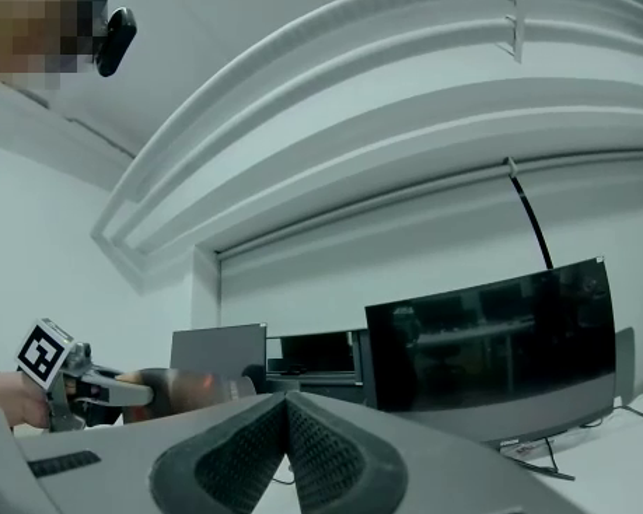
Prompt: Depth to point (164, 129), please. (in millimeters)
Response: about 726 mm

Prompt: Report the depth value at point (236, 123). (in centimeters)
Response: about 81.3 cm

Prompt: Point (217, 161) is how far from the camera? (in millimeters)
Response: about 1228 mm

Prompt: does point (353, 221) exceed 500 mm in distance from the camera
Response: yes

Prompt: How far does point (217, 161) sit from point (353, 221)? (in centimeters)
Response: about 93.9 cm

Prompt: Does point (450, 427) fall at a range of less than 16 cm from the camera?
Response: no

